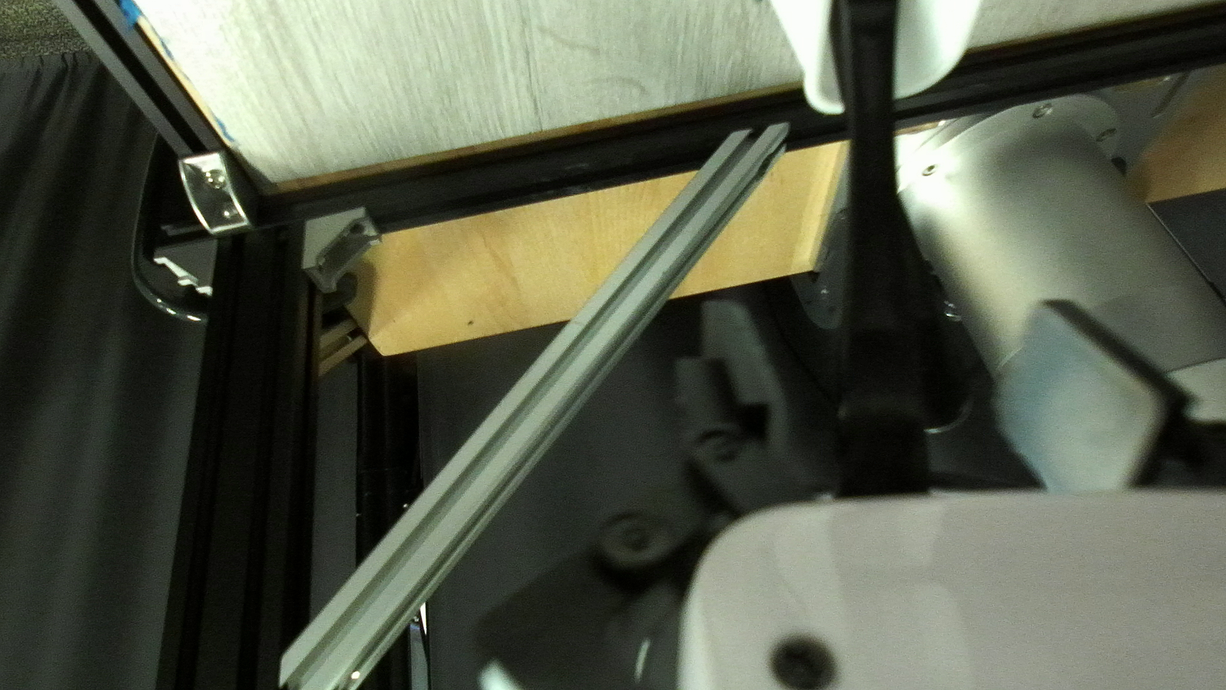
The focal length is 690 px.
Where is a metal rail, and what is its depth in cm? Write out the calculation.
Location: (550, 384)
Edges: (513, 386), (563, 429)
Size in pixels = sqrt((563 - 513)**2 + (429 - 386)**2) = 66 px
Physical size ~ 2.6 cm
Depth = focal length * physical size / size in pixels = 690 * 2.6 / 66 = 27.2 cm
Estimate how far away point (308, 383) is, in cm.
28.2
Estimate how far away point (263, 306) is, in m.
0.289
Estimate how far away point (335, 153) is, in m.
0.307
